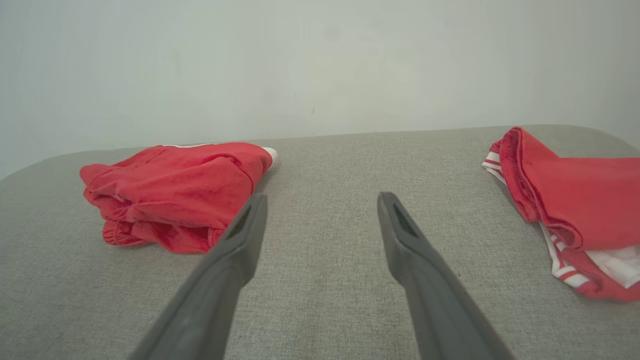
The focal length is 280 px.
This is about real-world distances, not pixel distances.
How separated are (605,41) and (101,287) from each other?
30.63 inches

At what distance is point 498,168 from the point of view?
28.2 centimetres

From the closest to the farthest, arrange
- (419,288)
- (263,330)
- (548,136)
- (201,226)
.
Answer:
(419,288) < (263,330) < (201,226) < (548,136)

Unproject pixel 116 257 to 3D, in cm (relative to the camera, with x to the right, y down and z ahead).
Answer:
(-18.7, 7.1, 25.1)

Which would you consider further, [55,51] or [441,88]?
[55,51]

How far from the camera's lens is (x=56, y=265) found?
253 mm

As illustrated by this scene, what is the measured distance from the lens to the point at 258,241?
94 millimetres

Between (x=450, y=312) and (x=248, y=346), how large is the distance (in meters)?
0.15

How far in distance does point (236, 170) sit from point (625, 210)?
32.0 cm

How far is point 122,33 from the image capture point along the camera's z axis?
0.57m

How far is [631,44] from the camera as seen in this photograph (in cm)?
42.6

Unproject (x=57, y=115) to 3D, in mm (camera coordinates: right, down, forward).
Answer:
(-660, -163, 696)

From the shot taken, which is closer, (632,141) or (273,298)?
(273,298)

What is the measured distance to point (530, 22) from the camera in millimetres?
445

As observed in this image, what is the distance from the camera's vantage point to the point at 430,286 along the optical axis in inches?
2.71

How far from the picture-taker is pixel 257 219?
9.7 cm

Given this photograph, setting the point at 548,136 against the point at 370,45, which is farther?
the point at 370,45

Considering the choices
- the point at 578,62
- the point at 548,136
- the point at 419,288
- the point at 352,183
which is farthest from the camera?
the point at 578,62

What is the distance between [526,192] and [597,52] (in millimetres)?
442

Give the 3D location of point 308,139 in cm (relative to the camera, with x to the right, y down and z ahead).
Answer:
(-1.8, -6.6, 44.3)

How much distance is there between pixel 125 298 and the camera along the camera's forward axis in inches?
8.40

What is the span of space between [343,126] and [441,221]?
39.4 cm

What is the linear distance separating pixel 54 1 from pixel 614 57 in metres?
1.07
